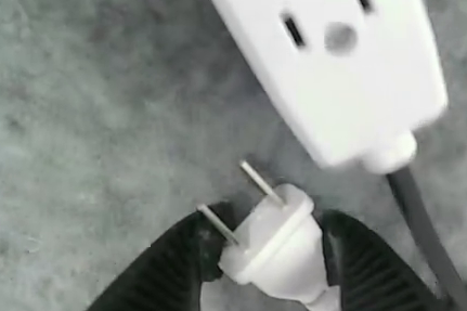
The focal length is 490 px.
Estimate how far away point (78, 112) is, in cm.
10.4
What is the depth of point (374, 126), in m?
0.085
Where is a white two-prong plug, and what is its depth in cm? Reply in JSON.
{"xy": [273, 254], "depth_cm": 10.3}
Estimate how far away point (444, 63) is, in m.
0.103
